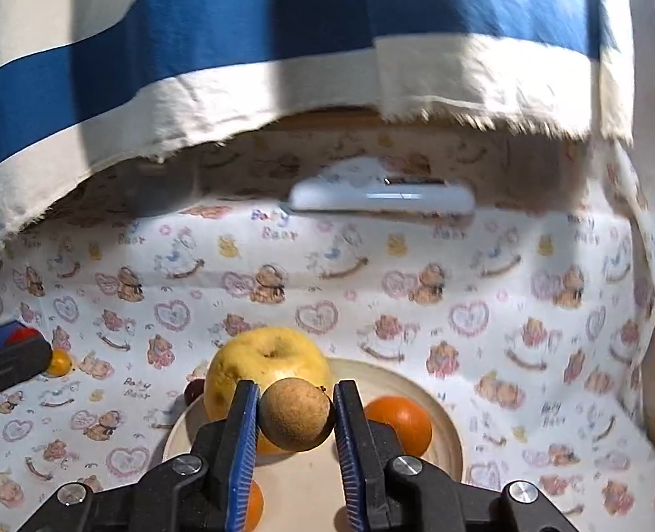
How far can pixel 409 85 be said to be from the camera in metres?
0.213

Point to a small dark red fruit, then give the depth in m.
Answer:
(193, 388), 0.287 m

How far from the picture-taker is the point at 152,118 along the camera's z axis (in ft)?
0.702

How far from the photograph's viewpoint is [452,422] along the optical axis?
23.8cm

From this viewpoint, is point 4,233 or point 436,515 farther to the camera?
point 4,233

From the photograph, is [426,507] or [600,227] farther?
[600,227]

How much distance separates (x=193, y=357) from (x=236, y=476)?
0.290 meters

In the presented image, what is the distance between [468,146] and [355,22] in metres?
0.179

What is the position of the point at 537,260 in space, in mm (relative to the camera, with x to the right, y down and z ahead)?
(179, -7, 293)

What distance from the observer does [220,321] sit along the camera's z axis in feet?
1.086

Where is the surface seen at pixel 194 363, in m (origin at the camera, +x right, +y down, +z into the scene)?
(-0.124, 0.092, 0.339)

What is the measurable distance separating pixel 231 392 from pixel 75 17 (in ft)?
0.980

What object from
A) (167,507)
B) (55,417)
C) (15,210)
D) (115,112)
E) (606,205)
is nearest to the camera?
(167,507)

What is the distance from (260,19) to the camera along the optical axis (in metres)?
0.229

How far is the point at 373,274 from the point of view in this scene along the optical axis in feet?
1.006

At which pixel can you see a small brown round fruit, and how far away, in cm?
[295,413], 10.3 cm

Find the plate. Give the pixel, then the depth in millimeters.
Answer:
(448, 437), 235 millimeters

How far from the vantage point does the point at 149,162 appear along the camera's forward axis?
0.971 feet

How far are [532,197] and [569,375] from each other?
0.161 meters

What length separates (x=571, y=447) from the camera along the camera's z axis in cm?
26.1
